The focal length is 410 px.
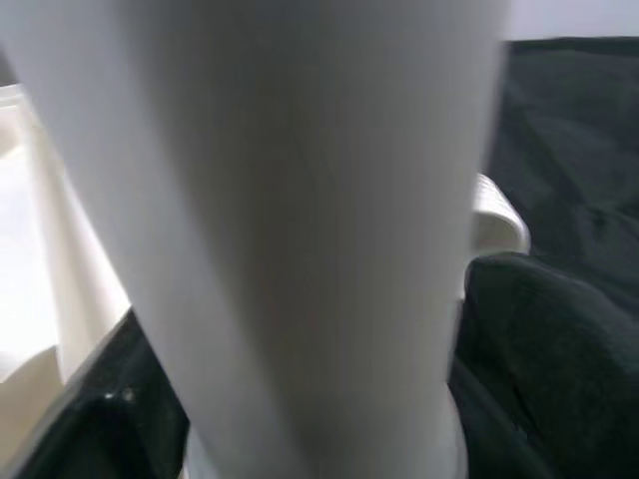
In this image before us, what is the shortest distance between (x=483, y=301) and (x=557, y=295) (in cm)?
1.6

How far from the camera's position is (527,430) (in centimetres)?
6.8

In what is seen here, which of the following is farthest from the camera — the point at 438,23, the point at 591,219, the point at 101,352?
the point at 591,219

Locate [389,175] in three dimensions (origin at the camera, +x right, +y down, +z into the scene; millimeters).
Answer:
(8, -7, 48)

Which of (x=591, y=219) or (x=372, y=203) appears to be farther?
(x=591, y=219)

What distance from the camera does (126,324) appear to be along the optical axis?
6.6cm

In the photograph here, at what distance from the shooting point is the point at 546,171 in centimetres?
21.3

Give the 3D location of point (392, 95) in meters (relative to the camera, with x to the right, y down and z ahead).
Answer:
(0.008, -0.015, 0.044)

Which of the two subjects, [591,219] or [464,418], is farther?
[591,219]

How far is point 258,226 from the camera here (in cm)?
4.9

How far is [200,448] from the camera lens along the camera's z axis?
0.066 meters

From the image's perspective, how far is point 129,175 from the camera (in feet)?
0.181

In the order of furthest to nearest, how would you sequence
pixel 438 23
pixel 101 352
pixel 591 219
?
pixel 591 219 > pixel 101 352 > pixel 438 23

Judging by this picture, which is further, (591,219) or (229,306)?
(591,219)

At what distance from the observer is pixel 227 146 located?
1.70 inches

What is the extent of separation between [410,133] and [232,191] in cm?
2.2

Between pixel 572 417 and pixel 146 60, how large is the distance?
0.084 m

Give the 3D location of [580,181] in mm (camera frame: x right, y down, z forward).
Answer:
(131, -27, 201)

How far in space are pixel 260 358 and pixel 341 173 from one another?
1.17 inches

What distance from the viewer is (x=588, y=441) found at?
60 mm

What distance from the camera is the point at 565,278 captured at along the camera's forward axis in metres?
0.069
